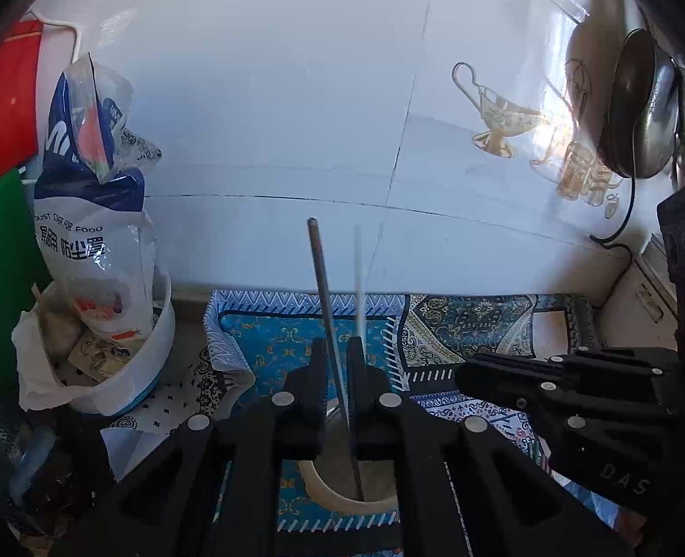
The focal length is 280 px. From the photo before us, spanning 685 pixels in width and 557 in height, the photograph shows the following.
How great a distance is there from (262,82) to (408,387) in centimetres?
34.6

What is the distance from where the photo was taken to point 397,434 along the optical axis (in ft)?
0.224

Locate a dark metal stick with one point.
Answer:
(323, 302)

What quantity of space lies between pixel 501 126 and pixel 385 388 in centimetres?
26.7

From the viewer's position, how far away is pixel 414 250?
0.992ft

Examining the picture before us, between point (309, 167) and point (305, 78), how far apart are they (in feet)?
0.267

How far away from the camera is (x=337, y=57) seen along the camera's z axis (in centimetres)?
16.9

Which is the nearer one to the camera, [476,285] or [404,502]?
[404,502]

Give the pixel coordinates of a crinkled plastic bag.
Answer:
(88,203)

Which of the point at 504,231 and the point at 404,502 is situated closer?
the point at 404,502

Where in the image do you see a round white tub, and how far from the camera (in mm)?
(133, 369), 165 mm

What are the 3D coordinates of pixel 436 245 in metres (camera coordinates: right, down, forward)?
(0.107, -0.038, 0.299)

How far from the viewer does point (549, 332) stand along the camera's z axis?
0.379m

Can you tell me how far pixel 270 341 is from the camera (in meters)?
0.328

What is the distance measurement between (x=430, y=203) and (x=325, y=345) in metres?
0.207

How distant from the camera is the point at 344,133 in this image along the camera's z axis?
21.4cm

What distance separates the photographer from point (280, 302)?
31.5 centimetres

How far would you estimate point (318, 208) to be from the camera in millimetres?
260

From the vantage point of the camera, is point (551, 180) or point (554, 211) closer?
point (551, 180)

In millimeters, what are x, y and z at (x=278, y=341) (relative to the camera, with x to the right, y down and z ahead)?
(-80, 79, 329)
